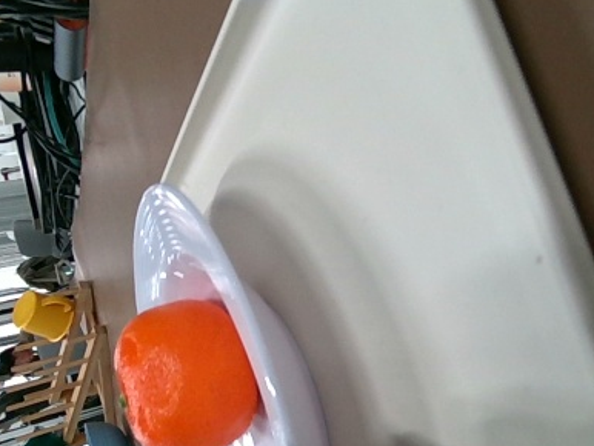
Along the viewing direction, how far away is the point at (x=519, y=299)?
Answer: Around 0.125 m.
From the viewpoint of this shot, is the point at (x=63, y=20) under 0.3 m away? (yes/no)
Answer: No.
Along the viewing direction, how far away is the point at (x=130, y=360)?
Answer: I'd say 0.233 m.
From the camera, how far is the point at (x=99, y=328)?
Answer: It's 0.908 m away.
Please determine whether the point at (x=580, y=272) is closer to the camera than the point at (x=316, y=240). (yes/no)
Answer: Yes.
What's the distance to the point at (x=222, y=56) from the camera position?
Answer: The camera is 0.233 m from the point at (x=222, y=56).
